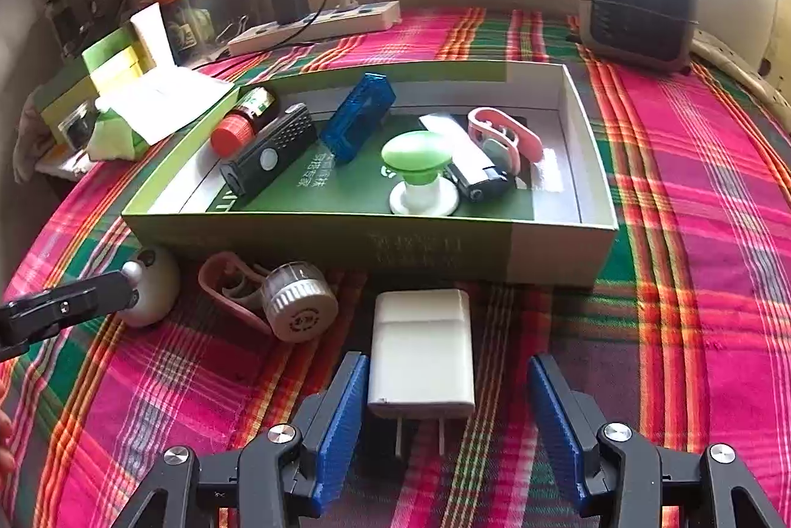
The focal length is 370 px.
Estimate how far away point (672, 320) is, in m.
0.132
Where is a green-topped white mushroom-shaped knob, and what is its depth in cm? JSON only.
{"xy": [417, 172], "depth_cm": 15.0}
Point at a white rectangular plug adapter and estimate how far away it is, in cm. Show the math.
Location: (421, 351)
Edges: (371, 359), (472, 354)
Span in pixels = √((472 - 371)² + (359 - 354)²) = 101 px
Physical span ≈ 3.2 cm
Depth = focal length × physical span / span in pixels = 370 × 3.2 / 101 = 11.7 cm
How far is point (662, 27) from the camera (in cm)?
25.2
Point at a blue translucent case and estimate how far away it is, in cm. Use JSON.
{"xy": [360, 114], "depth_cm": 20.2}
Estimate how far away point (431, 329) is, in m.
0.118
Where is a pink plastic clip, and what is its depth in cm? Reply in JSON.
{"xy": [229, 284], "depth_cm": 14.4}
